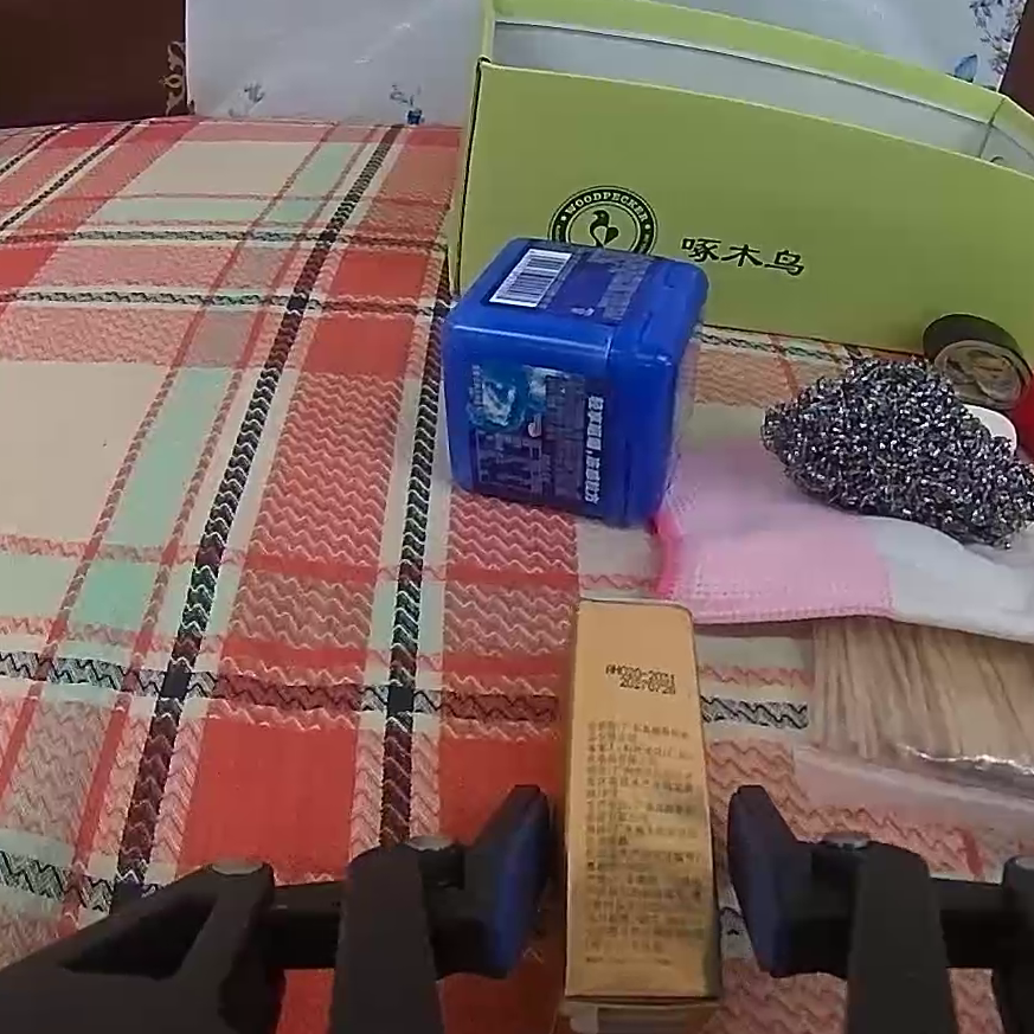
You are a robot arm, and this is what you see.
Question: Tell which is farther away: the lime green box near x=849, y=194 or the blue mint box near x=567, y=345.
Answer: The lime green box

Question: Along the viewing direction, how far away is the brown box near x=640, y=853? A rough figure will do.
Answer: 13 centimetres

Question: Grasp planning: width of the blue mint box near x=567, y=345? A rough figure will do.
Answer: 6 centimetres

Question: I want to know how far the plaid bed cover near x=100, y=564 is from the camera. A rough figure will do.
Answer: 18 centimetres

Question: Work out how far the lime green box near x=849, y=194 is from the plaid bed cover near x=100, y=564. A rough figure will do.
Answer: 26 centimetres

